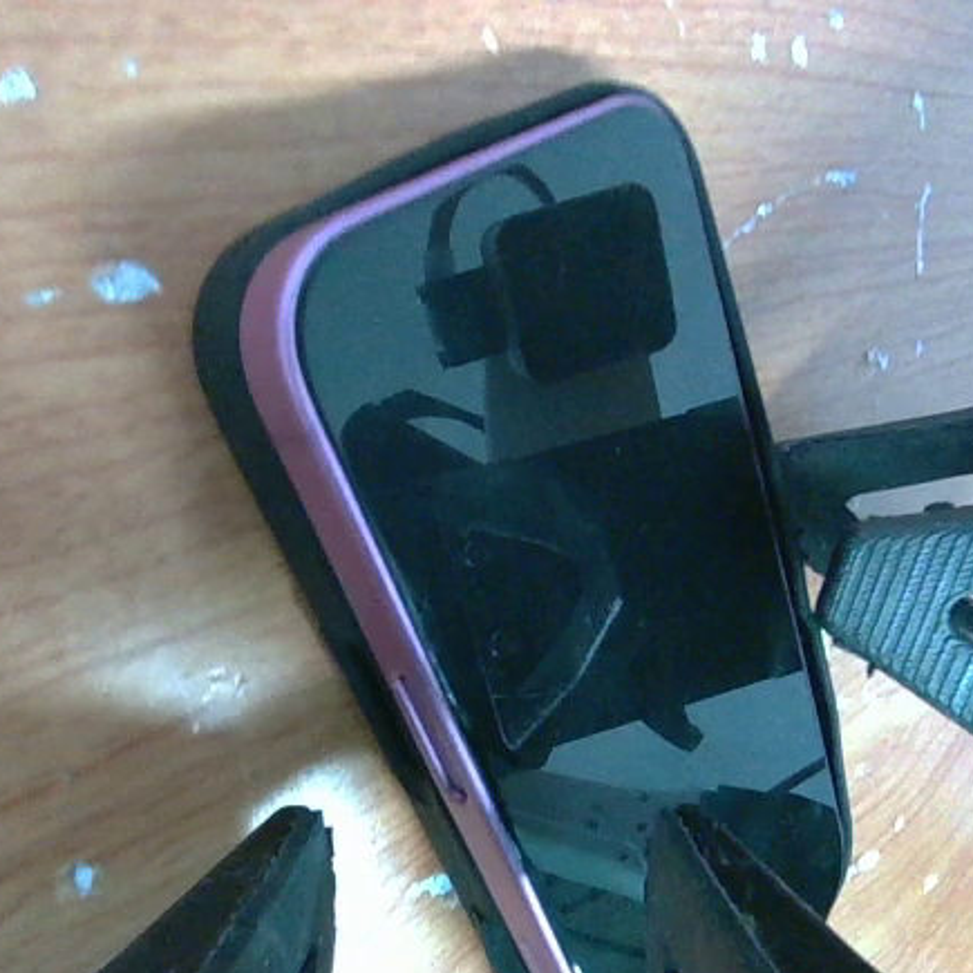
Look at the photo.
> How should the TCP move vertically in its camera image, up or down, to point straight at the black case at (x=229, y=381)?
up
> In this picture, how far from the camera is the black case at (x=229, y=381)?
8.6 cm
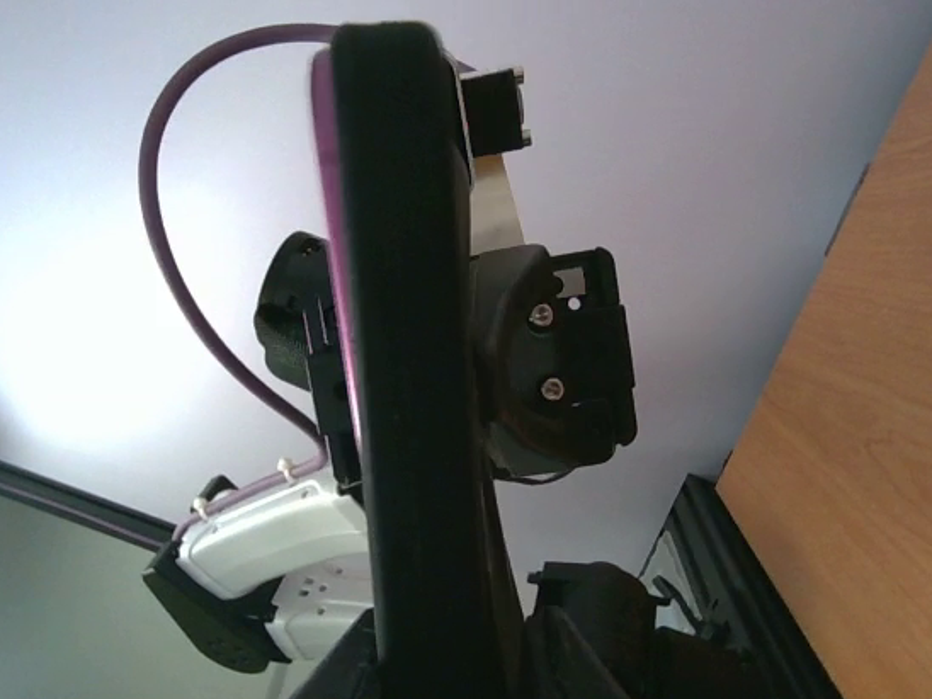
> How should the TCP move vertically in its camera image, up or down, to point straight at the phone at (x=407, y=340)?
up
> In this picture, how far from the camera is the phone at (x=407, y=340)?
6.8 cm
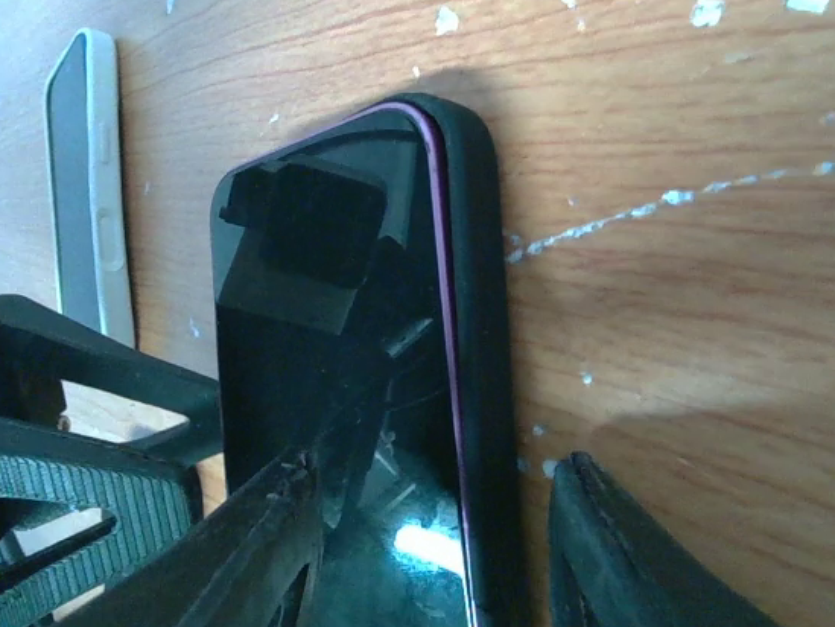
> In this picture, how far from the camera is the white case at (x=84, y=181)?
24.9 cm
